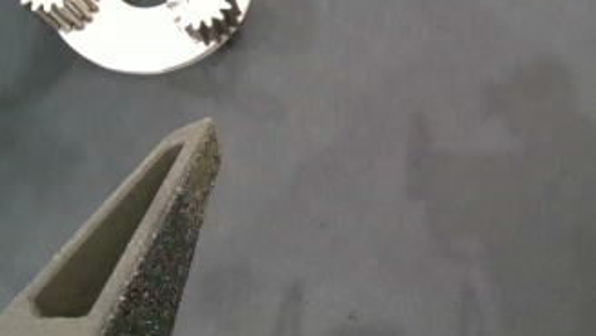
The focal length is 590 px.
From the viewpoint of this photo, pixel x=533, y=246 is 35 centimetres away.
Measured from the camera, pixel x=460, y=89 is 38 centimetres away.
Pixel x=200, y=175 lies at roughly 12 centimetres from the camera.
The distance from the camera to pixel x=289, y=211 is 37 centimetres.
